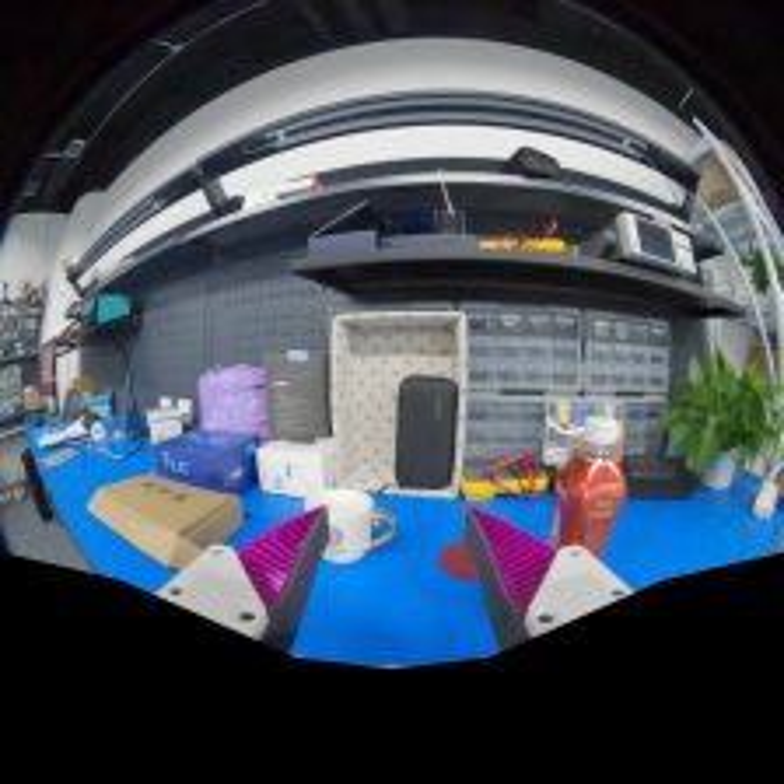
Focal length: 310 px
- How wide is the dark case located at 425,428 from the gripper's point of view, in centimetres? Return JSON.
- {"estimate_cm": 10.4}
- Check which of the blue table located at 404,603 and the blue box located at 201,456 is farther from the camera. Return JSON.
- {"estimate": "blue box"}
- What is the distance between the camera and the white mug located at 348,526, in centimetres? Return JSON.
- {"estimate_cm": 33.9}
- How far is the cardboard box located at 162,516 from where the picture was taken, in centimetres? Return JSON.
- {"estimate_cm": 29.2}
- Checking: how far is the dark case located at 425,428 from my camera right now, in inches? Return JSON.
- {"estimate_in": 21.9}
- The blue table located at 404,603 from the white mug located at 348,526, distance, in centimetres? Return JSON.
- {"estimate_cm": 11.6}
